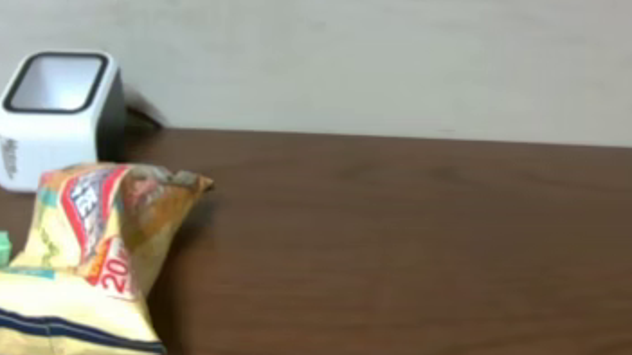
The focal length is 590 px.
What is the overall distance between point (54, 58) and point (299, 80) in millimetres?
223

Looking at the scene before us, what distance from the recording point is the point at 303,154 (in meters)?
0.578

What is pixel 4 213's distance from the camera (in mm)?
469

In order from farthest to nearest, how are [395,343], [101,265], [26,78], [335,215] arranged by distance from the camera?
[26,78] → [335,215] → [395,343] → [101,265]

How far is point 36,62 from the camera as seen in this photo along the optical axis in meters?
0.536

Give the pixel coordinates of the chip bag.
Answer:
[74, 262]

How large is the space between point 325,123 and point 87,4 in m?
0.253

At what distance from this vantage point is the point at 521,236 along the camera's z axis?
44.5 centimetres

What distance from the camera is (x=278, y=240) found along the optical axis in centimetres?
43.8

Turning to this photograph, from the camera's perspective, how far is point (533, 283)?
15.43 inches

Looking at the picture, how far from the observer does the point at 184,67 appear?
60.4 centimetres

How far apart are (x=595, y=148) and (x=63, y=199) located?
504 mm

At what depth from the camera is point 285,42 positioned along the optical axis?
0.586 m

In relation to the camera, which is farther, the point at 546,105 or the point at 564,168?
the point at 546,105

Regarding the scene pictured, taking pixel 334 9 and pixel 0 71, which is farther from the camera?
pixel 0 71

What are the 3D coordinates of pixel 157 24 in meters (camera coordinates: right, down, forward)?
(-0.151, -0.146, 0.586)

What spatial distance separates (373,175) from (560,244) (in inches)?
6.90

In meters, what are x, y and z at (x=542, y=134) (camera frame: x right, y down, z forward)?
(0.240, -0.045, 0.611)

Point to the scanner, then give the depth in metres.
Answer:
[51,114], 0.486 metres
